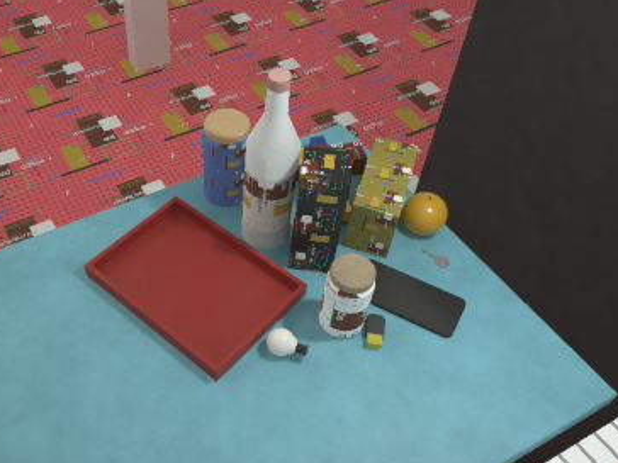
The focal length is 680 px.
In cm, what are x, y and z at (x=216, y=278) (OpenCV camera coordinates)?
(-14.0, 7.2, 101.3)

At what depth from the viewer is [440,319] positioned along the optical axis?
100.6 cm

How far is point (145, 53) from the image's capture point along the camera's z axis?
255.5cm

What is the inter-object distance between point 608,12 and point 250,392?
77.5 centimetres

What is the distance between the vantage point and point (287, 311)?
3.248 feet

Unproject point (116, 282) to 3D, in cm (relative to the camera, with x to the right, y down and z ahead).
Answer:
(-28.9, 7.6, 98.7)

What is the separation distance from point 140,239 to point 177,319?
164 mm

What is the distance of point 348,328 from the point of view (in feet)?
3.12

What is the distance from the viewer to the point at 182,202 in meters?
1.08

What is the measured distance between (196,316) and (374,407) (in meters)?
0.28

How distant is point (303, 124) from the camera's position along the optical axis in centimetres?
248.4

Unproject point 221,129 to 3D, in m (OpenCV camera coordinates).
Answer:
(-0.132, -0.154, 1.012)

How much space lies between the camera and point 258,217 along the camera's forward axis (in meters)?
1.01

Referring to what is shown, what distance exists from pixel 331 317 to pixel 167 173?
1.44m

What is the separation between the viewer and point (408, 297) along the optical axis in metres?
1.02

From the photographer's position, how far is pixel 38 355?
893 mm
